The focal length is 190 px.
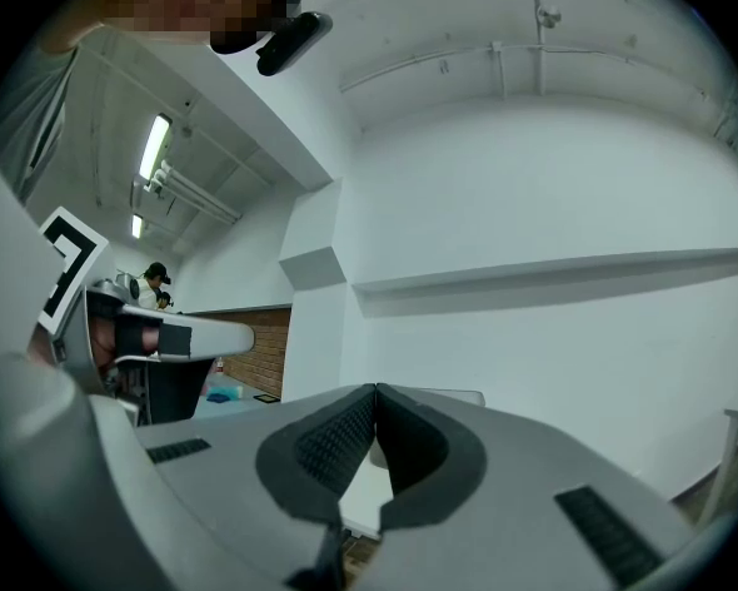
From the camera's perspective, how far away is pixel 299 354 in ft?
3.034

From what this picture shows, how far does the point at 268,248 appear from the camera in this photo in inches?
59.86

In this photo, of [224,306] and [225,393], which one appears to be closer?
[225,393]

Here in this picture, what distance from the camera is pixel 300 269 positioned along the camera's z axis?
97.9 cm

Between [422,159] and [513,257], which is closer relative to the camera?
[513,257]

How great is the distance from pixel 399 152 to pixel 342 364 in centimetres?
136.9

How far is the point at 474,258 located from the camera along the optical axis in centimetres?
69.7

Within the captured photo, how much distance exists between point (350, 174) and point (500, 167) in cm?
96.8

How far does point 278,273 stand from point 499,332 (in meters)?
1.422

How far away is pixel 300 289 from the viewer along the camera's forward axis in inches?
41.90

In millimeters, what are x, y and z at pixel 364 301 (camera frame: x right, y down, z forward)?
(-24, 31, 1043)

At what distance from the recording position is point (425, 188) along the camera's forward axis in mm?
915

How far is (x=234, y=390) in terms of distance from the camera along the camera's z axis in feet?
3.036

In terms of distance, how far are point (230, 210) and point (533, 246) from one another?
3.036 meters

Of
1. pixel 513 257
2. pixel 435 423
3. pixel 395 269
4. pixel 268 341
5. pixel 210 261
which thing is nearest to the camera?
pixel 435 423

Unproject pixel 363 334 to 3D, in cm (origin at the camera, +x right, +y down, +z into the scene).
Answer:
(-3.0, 20.9, 98.8)

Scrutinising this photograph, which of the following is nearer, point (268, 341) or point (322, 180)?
point (322, 180)

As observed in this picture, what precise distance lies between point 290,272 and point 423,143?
1.197 m

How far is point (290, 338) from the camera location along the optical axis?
0.988m

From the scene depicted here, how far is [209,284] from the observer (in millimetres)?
2035

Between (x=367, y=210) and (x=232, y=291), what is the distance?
1.524m

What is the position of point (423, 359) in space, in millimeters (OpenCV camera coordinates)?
(248, 296, 819)

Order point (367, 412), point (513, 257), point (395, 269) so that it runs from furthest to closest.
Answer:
point (395, 269) > point (513, 257) > point (367, 412)
